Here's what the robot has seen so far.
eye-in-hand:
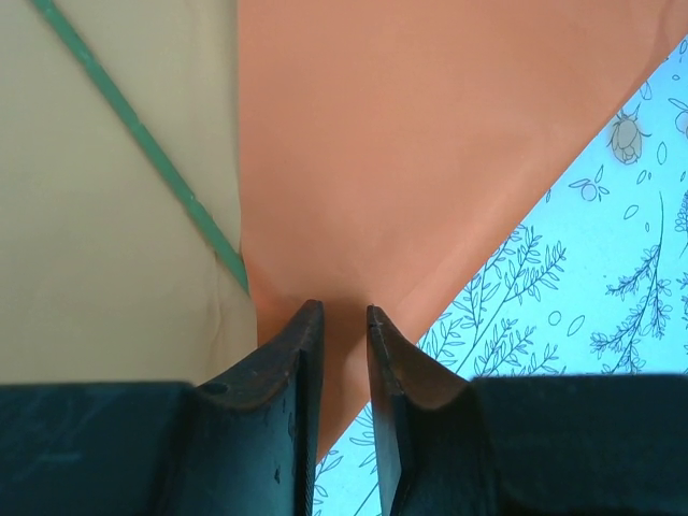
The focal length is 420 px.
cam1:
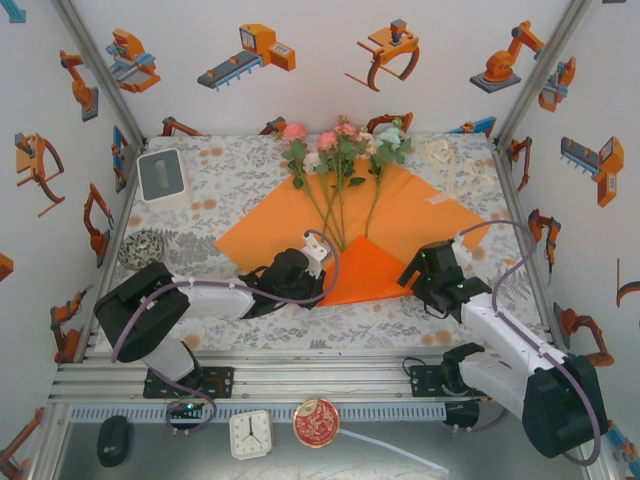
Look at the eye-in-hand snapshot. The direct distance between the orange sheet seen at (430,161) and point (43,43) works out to 13.2 centimeters.
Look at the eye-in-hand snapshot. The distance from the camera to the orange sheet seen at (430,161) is 15.6 centimeters.
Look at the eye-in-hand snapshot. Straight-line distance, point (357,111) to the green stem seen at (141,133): 7.3 centimeters.
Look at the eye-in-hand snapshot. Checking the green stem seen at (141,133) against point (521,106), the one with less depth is the green stem seen at (141,133).
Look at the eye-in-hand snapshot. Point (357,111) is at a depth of 15.0 centimeters.
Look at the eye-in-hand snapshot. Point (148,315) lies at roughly 13.9 centimeters from the camera.
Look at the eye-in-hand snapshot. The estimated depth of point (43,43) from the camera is 13.0 centimeters.
